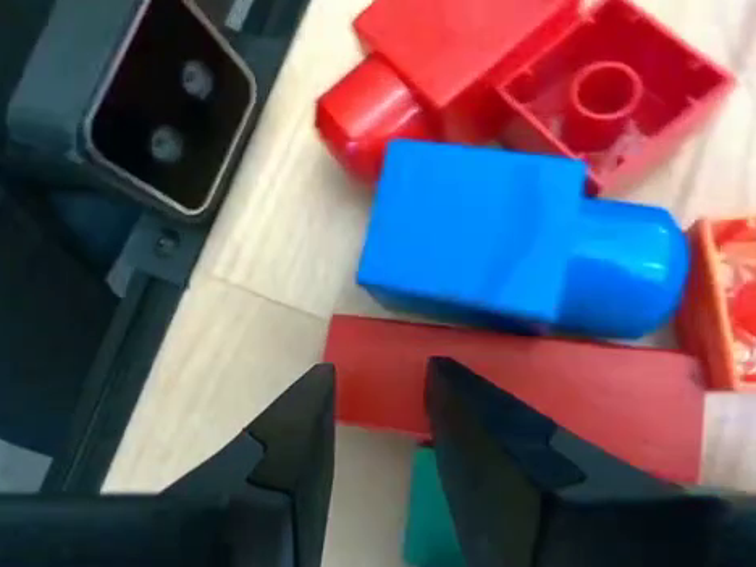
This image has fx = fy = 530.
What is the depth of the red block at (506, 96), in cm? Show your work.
Real size ≈ 7.6 cm
Opposite edges: (323, 96), (722, 96)
Apparent size = 722 − 323 = 399 px
Depth = focal length × real size / apparent size = 530 × 7.6 / 399 = 10.1 cm
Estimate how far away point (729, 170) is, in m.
0.113
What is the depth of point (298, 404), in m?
0.083
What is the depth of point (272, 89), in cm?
15.2
